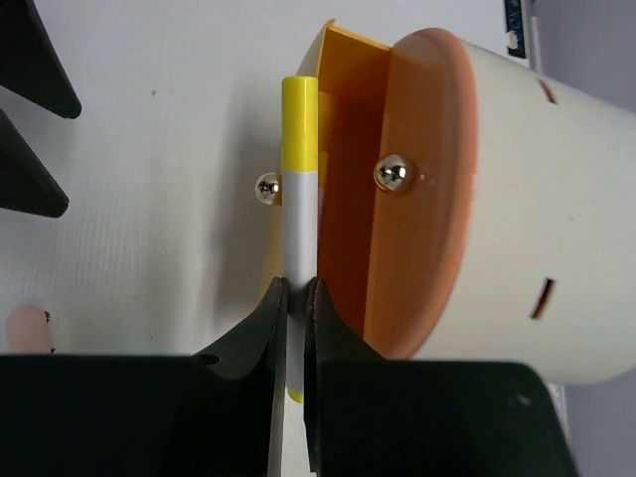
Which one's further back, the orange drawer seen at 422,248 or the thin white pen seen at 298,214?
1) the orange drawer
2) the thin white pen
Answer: 1
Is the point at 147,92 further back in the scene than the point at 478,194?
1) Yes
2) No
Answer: 1
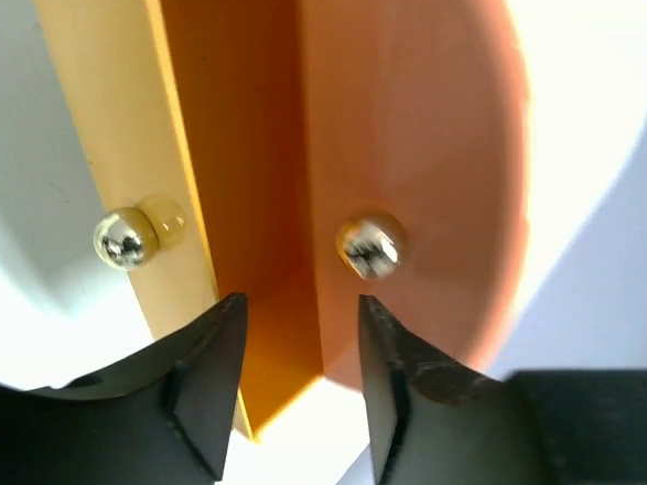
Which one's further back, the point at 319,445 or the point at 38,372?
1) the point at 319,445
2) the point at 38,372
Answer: 1
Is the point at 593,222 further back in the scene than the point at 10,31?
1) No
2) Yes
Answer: 2
